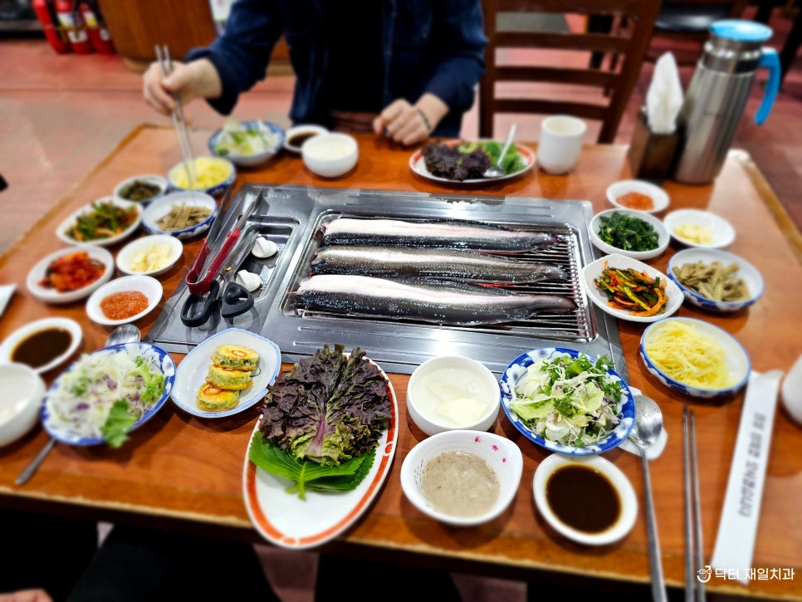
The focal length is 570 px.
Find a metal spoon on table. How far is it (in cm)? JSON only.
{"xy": [112, 339], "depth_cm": 67.1}
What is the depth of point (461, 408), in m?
0.589
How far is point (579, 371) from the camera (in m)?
0.584
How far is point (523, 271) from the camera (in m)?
0.741
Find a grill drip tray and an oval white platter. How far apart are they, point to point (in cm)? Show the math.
Grill drip tray: pixel (405, 337), depth ≈ 66.7 cm
Oval white platter: pixel (317, 506), depth ≈ 53.3 cm
Difference in the image plane ≈ 17.1 cm
Depth difference = 66.7 - 53.3 = 13.4 cm
Straight-line distance = √(difference in the image plane² + depth difference²) = √(17.1² + 13.4²) = 21.7 cm
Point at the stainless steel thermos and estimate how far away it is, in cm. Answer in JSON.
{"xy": [722, 97], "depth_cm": 81.0}
